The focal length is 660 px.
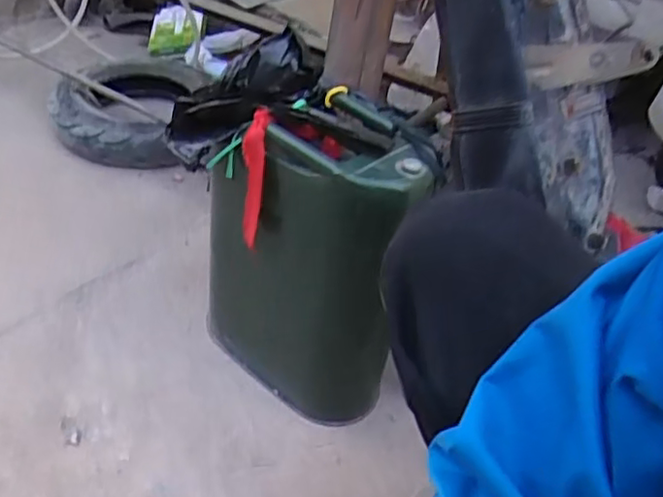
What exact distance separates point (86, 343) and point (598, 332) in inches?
27.25

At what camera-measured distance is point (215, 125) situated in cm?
70.5

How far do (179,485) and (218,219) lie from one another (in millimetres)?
303

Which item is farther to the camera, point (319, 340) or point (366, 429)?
point (366, 429)

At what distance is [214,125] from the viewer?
70.6 cm

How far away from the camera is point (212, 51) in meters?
1.514

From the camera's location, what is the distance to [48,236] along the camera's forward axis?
3.305 ft

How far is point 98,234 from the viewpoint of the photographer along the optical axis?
1.036 m

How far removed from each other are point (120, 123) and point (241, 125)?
599mm

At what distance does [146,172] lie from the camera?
1216 millimetres

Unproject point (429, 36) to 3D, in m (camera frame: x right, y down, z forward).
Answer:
(0.199, -0.432, 1.350)

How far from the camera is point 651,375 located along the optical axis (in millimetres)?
303

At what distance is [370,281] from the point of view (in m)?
0.678

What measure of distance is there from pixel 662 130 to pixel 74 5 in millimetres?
1418

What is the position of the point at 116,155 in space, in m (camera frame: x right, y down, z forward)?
(-0.396, -0.171, 1.209)

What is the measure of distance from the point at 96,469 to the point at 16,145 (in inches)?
29.20

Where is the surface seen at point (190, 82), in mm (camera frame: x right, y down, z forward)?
(-299, -354, 1395)

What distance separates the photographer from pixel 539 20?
89.5cm

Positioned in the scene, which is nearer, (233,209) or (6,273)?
(233,209)

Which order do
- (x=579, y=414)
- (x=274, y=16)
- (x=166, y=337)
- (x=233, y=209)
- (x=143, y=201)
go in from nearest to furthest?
(x=579, y=414), (x=233, y=209), (x=166, y=337), (x=143, y=201), (x=274, y=16)

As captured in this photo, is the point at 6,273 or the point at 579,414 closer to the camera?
the point at 579,414

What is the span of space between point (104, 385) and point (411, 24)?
3.921 feet

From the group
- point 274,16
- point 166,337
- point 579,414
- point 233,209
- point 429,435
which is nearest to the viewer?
point 579,414
